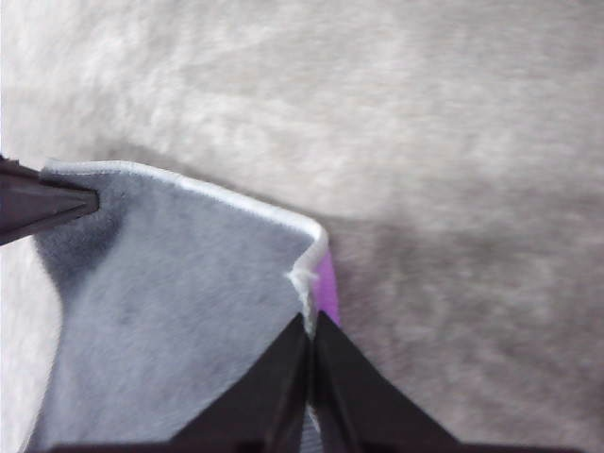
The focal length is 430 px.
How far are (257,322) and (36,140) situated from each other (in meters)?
0.303

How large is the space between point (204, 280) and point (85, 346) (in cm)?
11.1

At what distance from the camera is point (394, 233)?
13.1 cm

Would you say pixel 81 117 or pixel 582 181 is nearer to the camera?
pixel 582 181

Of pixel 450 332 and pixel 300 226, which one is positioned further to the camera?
pixel 300 226

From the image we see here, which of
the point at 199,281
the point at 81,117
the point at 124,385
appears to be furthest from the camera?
the point at 81,117

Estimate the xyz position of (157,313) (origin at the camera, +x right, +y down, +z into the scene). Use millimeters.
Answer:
(-74, 43, 207)

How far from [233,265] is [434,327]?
8.8 cm

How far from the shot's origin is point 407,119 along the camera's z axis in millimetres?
132

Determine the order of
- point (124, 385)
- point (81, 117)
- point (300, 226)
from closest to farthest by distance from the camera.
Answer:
point (300, 226), point (124, 385), point (81, 117)

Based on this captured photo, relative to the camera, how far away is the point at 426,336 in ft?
0.397

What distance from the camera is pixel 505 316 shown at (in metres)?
0.108

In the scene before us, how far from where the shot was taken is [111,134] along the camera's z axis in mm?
265

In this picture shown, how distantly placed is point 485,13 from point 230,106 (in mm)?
110

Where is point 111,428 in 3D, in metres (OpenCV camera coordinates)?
(-0.101, 0.104, 0.219)

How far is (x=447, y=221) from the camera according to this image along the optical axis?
4.74 inches

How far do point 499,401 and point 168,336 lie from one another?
14.6 cm

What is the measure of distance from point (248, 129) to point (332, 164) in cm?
5.0

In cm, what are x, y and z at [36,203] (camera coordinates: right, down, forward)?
(-13.7, -1.1, 21.4)

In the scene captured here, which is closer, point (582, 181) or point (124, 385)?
point (582, 181)

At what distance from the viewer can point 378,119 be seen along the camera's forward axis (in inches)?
5.46

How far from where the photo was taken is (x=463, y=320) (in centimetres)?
11.5

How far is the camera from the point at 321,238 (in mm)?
146
